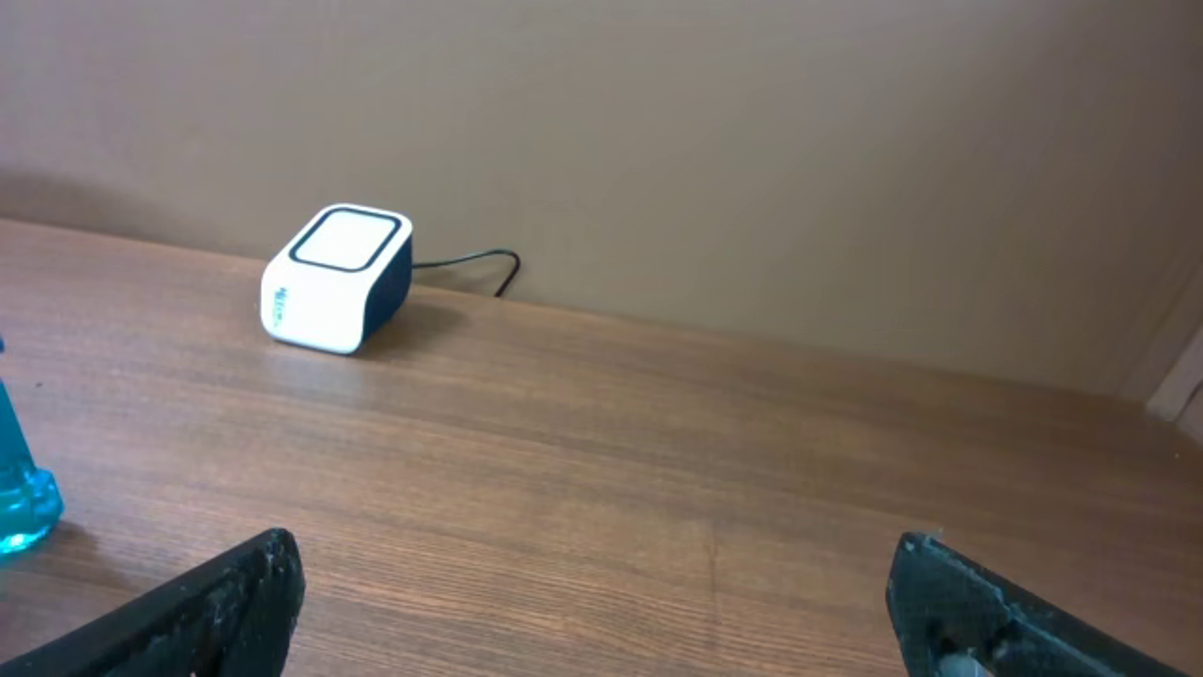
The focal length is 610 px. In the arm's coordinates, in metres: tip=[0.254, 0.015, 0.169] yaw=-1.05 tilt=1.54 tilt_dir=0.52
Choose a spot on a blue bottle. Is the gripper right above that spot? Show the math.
Blue bottle: pixel (31, 501)
Going straight down, the gripper lands: below the image
Error right in the image ≈ -0.245 m
Error up in the image ≈ 0.148 m
Image right, in the arm's axes = (cos(yaw), sin(yaw)) = (cos(-1.05), sin(-1.05)) = (0.498, -0.867)
Image up, in the arm's axes = (-sin(yaw), cos(yaw)) = (0.867, 0.498)
Move = error right × image right + error up × image up = -0.245 × (0.498, -0.867) + 0.148 × (0.867, 0.498) = (0.006, 0.286) m
Target = tip + move = (0.254, 0.015) + (0.006, 0.286) = (0.260, 0.301) m
Length of the move = √(0.006² + 0.286²) = 0.286 m
Lined up (within 0.02 m)? 0.286 ≥ 0.02, so no
